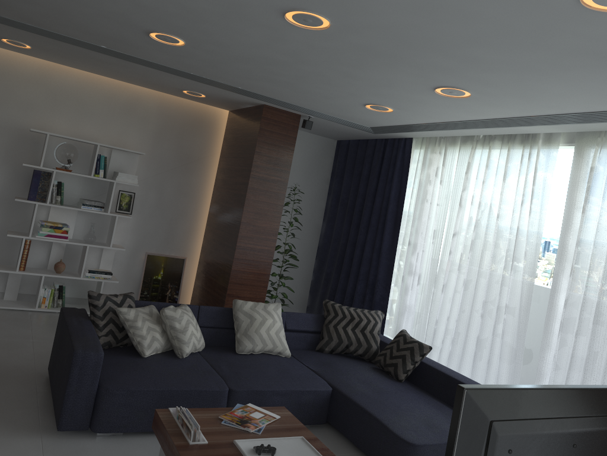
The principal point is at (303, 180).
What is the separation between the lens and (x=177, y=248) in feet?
20.8

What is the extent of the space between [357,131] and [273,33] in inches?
122

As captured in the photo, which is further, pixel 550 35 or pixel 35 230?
pixel 35 230

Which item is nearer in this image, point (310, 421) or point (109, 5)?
point (109, 5)

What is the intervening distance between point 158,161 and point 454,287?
359 cm

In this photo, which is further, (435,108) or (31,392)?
(435,108)

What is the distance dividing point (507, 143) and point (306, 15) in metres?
2.88

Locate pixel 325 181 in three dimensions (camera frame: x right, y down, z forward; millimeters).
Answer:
(296, 3, 7154)

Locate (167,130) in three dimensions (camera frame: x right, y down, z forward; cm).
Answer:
(-161, -60, 621)

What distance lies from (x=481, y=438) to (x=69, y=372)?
9.01 feet

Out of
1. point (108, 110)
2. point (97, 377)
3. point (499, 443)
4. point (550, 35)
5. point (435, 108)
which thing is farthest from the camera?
point (108, 110)

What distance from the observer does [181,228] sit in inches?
250

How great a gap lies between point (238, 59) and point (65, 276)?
3.17m

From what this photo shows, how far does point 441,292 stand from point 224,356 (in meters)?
2.23

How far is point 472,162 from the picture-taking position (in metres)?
5.09

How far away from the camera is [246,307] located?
172 inches

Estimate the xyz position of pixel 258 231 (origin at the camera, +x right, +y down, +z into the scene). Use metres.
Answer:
(-0.48, 0.53, 5.57)

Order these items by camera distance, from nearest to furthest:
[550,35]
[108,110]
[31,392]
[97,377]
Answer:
[550,35] → [97,377] → [31,392] → [108,110]

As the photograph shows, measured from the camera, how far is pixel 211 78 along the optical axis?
4.77 metres

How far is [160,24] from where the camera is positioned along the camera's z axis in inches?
134

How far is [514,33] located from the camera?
2.46m

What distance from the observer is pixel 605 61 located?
8.49 feet

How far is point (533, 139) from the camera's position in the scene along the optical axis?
14.9ft
